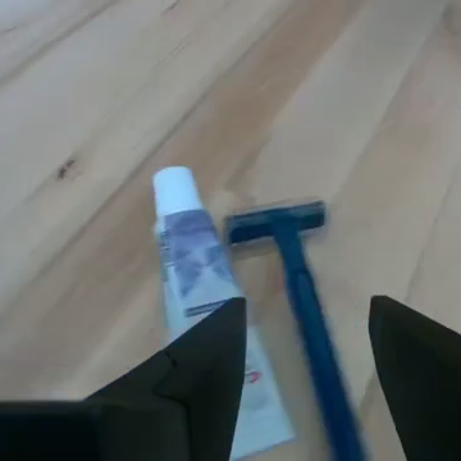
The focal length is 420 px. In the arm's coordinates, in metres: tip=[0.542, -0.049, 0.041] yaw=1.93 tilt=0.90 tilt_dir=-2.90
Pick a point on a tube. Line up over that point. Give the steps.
Tube: at (199, 282)
Going straight down, the gripper lands at: (286, 351)
Gap right in the picture ≈ -0.032 m
Gap up in the picture ≈ 0.018 m
Picture right, in the arm's axes = (cos(yaw), sin(yaw)) = (cos(1.93), sin(1.93)) = (-0.352, 0.936)
Picture up, in the arm's axes = (-sin(yaw), cos(yaw)) = (-0.936, -0.352)
Move = gap right * picture right + gap up * picture up = -0.032 * (-0.352, 0.936) + 0.018 * (-0.936, -0.352) = (-0.006, -0.036) m
Goal = tip + move = (0.542, -0.049) + (-0.006, -0.036) = (0.536, -0.085) m
Length of the move = sqrt((-0.006)^2 + (-0.036)^2) = 0.036 m
Lined up before moving (within 0.02 m)? 0.036 >= 0.02, so no
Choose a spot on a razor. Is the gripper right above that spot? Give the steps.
Razor: at (302, 299)
Going straight down, the gripper lands at: (286, 351)
Gap right in the picture ≈ 0.006 m
Gap up in the picture ≈ 0.019 m
Picture right, in the arm's axes = (cos(yaw), sin(yaw)) = (cos(1.93), sin(1.93)) = (-0.352, 0.936)
Picture up, in the arm's axes = (-sin(yaw), cos(yaw)) = (-0.936, -0.352)
Move = gap right * picture right + gap up * picture up = 0.006 * (-0.352, 0.936) + 0.019 * (-0.936, -0.352) = (-0.020, -0.001) m
Goal = tip + move = (0.542, -0.049) + (-0.020, -0.001) = (0.522, -0.050) m
Length of the move = sqrt((-0.020)^2 + (-0.001)^2) = 0.02002 m
Lined up (within 0.02 m)? 0.02002 >= 0.02, so no
